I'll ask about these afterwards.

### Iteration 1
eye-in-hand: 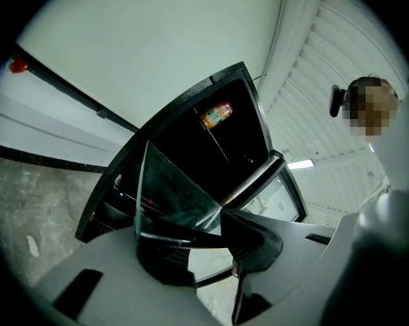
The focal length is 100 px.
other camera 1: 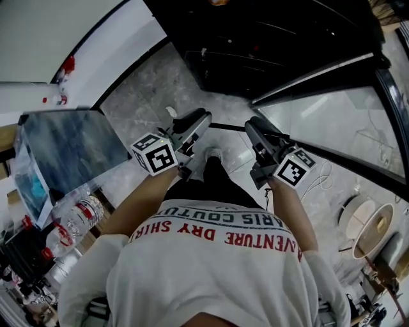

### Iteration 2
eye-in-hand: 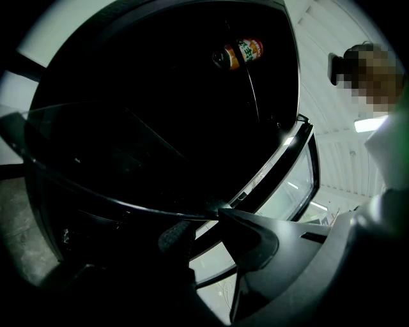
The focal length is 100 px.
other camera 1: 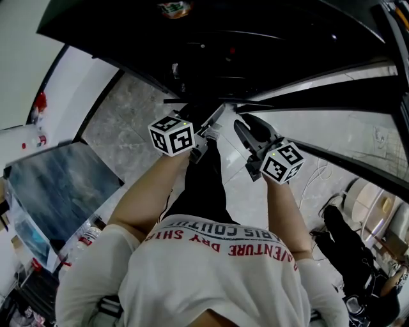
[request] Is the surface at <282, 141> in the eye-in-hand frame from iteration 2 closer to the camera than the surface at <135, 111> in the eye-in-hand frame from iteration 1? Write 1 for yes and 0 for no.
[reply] 1
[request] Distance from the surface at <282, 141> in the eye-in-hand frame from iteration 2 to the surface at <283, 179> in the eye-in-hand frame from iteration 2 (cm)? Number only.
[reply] 12.2
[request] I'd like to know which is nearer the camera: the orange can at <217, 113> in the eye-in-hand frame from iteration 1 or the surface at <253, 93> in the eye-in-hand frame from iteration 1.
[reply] surface at <253, 93> in the eye-in-hand frame from iteration 1
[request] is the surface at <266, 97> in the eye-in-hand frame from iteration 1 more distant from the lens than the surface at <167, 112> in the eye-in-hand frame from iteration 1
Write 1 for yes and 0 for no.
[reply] 1
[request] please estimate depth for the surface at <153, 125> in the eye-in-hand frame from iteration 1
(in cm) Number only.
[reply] 18.2
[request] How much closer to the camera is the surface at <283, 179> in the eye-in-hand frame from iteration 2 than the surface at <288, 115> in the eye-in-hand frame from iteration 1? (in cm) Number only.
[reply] 144.8
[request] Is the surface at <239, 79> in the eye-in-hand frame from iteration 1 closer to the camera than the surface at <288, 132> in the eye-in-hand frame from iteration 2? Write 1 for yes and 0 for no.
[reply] 1
